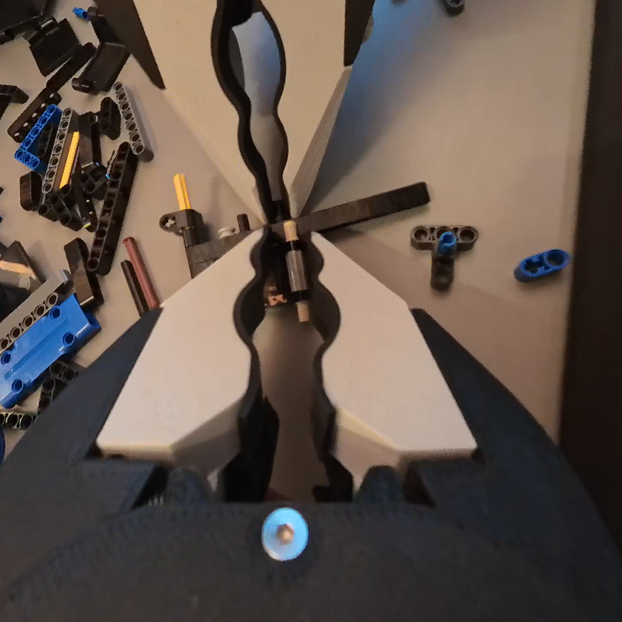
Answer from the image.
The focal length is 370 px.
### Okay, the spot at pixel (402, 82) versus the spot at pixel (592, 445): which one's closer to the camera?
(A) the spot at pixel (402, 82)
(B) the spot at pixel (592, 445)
B

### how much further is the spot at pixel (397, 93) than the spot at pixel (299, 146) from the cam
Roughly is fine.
4 centimeters

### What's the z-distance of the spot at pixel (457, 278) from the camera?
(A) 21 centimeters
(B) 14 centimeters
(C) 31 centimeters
B

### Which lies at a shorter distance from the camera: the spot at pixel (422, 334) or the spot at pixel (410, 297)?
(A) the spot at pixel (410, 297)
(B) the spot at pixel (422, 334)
B

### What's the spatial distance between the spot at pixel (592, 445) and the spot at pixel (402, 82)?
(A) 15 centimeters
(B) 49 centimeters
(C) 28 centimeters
A

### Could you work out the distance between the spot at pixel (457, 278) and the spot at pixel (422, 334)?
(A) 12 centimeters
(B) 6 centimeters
B

